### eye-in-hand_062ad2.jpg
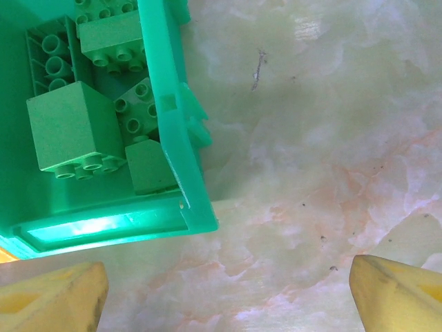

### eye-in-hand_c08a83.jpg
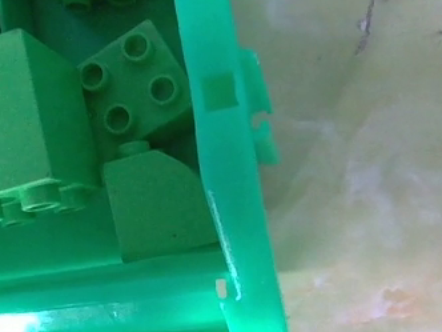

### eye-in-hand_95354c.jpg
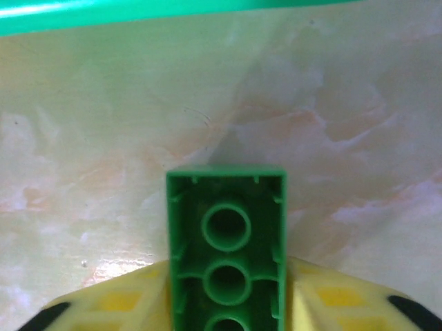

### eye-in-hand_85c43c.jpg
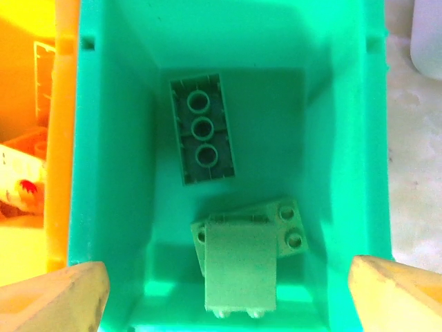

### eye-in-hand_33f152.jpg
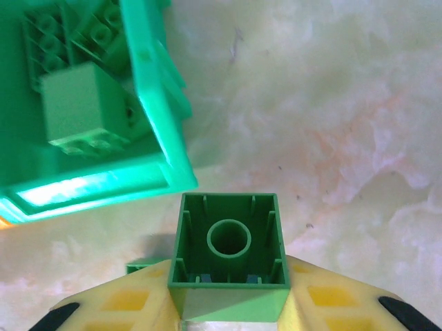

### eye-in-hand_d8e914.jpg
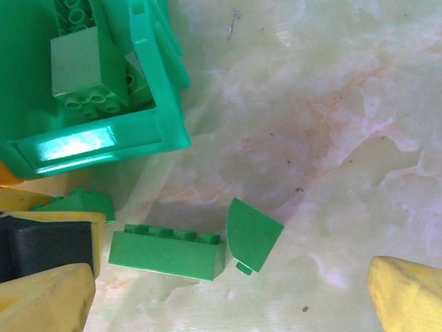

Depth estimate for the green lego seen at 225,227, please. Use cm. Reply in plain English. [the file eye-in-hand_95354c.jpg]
8.0 centimeters or so.
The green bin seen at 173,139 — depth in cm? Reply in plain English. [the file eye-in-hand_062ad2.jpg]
10.3 centimeters.
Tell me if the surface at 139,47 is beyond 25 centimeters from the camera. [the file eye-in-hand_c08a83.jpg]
no
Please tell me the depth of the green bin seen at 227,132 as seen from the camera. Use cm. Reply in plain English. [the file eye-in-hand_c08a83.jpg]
9.7 centimeters from the camera.
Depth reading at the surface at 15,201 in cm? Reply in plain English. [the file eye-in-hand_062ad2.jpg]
Its depth is about 15.1 centimeters.
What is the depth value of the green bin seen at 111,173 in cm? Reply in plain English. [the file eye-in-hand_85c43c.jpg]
Looks like 11.5 centimeters.
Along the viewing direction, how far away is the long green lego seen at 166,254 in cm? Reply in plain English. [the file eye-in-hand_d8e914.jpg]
The camera is 15.7 centimeters from the long green lego seen at 166,254.
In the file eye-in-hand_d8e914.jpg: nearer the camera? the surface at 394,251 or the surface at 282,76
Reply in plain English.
The surface at 394,251, I think.
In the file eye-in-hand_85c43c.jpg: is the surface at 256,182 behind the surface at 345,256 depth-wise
yes
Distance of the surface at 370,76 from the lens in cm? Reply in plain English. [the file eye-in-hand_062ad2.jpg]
Somewhere near 16.9 centimeters.
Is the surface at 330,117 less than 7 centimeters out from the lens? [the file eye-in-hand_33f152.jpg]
no
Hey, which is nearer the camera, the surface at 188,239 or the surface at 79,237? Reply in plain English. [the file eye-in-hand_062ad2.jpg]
The surface at 79,237 is nearer the lens.
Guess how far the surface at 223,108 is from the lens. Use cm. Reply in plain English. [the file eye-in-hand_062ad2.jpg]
18.2 centimeters, roughly.
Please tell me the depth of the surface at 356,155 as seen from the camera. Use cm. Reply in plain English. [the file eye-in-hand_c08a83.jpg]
Looks like 16.8 centimeters.
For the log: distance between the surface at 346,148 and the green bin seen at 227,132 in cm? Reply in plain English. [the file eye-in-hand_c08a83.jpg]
I get 8.2 centimeters.
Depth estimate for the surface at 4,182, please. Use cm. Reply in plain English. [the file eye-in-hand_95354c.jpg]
Somewhere near 10.3 centimeters.
